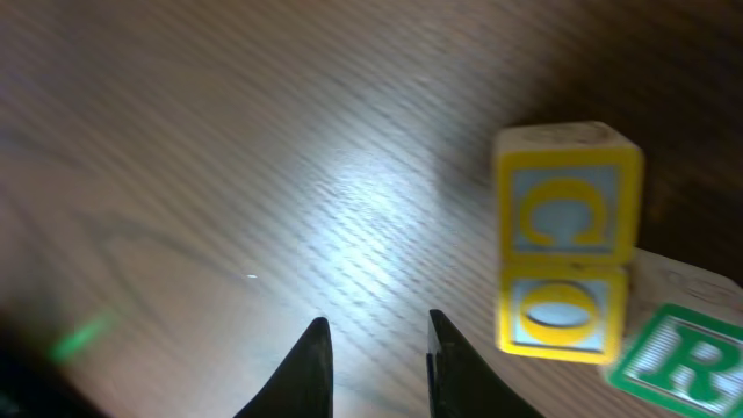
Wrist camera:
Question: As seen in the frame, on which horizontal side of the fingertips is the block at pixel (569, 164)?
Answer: Right

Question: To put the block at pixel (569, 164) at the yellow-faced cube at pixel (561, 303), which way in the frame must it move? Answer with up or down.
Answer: Down

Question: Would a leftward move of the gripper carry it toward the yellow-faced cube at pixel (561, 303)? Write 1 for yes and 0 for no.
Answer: 0

